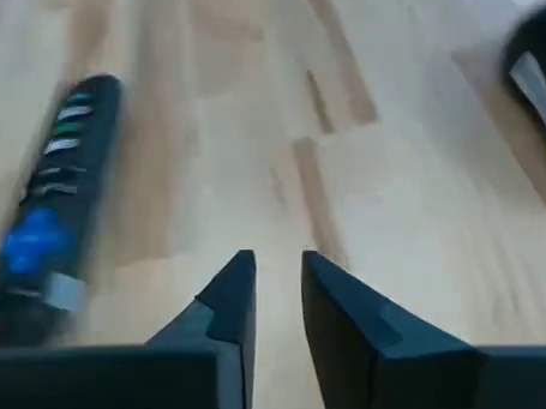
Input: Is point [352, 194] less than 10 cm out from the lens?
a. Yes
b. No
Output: b. No
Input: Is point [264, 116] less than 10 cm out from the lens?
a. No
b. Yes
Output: a. No
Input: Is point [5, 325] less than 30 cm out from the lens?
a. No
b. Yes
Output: b. Yes
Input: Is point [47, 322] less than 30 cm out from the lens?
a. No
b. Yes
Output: b. Yes
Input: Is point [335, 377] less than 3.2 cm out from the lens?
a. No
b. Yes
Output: a. No
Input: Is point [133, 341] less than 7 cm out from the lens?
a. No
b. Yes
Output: a. No
